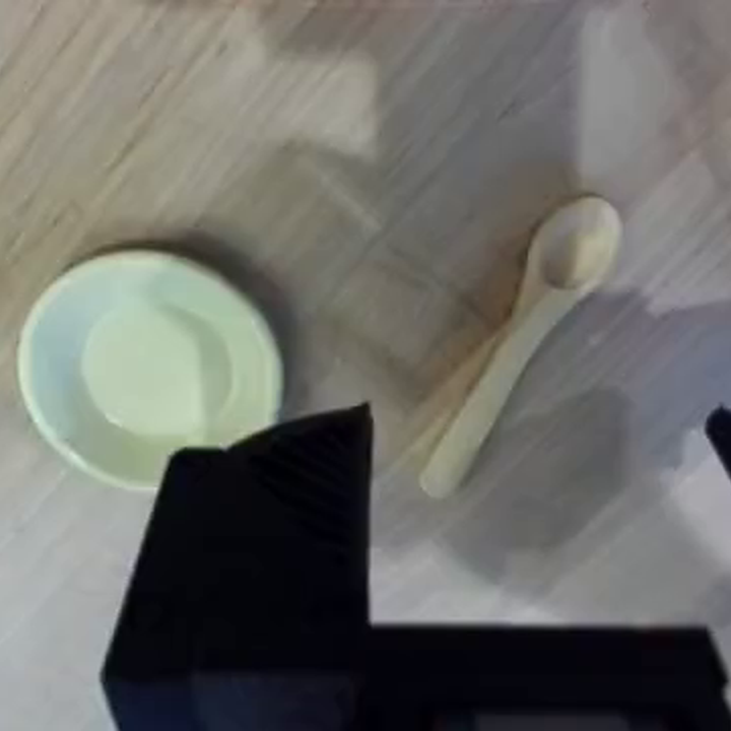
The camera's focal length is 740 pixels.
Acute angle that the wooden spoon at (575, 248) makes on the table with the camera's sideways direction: 68°
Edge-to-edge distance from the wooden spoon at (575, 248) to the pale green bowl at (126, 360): 5.5 centimetres
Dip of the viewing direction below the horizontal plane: 68°
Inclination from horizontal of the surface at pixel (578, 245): 4°
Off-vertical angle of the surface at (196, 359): 88°
